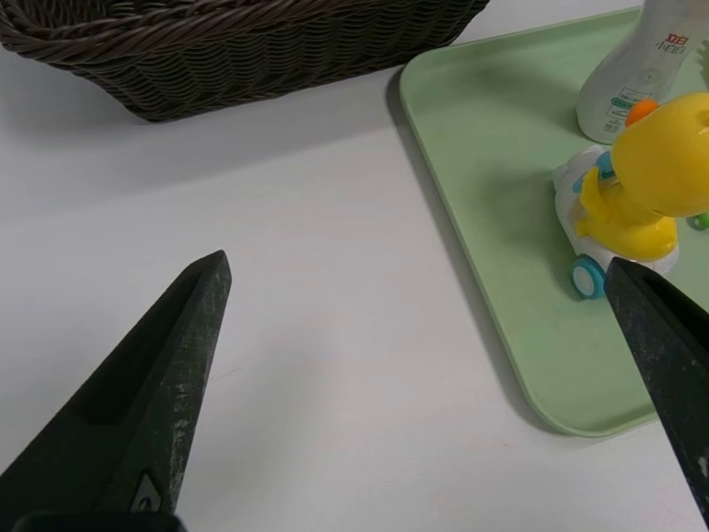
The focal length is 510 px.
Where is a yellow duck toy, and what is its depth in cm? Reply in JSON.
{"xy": [686, 150], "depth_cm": 20.3}
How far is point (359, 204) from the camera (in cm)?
31.7
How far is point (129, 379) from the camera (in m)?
0.080
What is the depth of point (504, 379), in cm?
27.9
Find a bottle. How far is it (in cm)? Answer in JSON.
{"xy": [634, 73], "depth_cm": 28.2}
